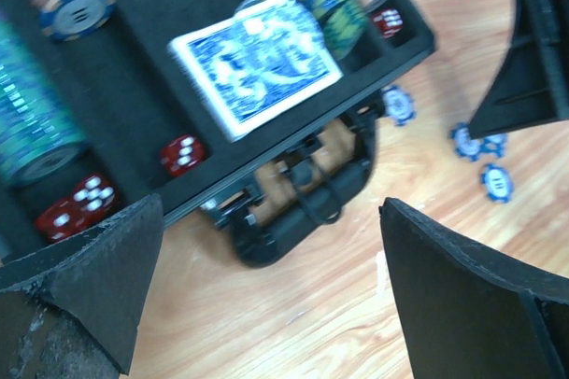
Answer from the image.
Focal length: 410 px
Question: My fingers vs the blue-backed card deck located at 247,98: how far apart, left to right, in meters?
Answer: I'd say 0.015 meters to the left.

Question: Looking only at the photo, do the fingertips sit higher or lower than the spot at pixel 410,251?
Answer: In the photo, the fingertips appear higher than the spot at pixel 410,251.

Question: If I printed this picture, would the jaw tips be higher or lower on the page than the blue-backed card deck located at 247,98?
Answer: In the picture, the jaw tips appear lower than the blue-backed card deck located at 247,98.

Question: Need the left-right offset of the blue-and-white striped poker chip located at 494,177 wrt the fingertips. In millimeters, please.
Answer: From here, 209 millimeters to the right.

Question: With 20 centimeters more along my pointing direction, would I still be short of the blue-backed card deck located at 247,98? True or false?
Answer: False.

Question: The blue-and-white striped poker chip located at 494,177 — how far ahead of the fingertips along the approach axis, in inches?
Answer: Looks like 5.7 inches.

